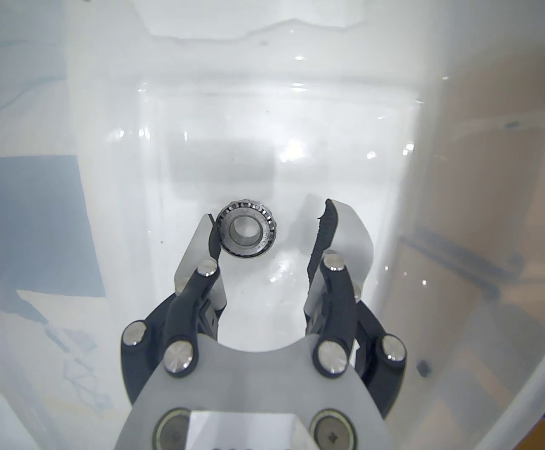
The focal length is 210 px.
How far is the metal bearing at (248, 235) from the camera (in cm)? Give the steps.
Real size ≈ 3.5 cm
Opposite edges: (240, 200), (253, 256)
Size in the image = √((253 - 240)² + (256 - 200)²) = 57 px
Depth = focal length × real size / size in the image = 210 × 3.5 / 57 = 12.9 cm
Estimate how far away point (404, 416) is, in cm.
11.1
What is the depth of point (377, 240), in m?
0.138
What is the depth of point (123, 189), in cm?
13.6
